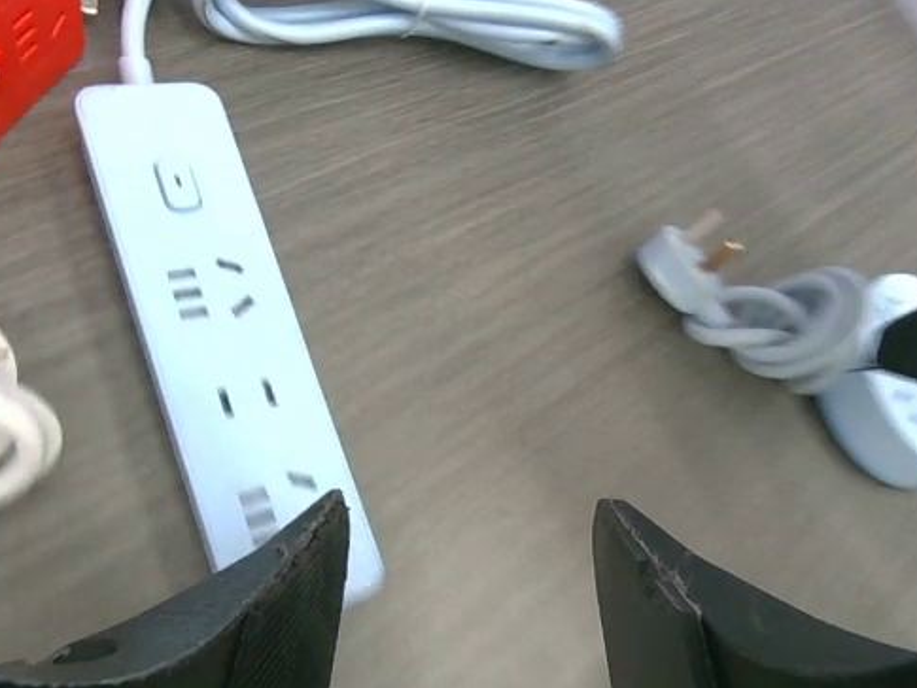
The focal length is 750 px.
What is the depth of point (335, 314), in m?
0.265
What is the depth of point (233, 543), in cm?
20.2
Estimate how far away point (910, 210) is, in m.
0.438
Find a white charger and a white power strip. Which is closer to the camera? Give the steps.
White charger: pixel (804, 333), depth ≈ 30.9 cm
White power strip: pixel (229, 361), depth ≈ 21.6 cm
Depths: 21.6 < 30.9
Closer to the camera: white power strip
